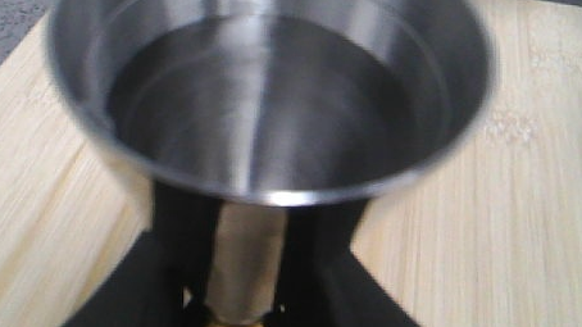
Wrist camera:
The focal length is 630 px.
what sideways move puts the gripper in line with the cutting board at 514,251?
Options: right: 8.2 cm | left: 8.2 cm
right: 8.2 cm
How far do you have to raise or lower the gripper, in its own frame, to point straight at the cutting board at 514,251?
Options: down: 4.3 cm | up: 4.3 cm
down: 4.3 cm
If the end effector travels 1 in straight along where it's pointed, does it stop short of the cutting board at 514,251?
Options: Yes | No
Yes
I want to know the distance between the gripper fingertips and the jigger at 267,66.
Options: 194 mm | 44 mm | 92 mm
44 mm
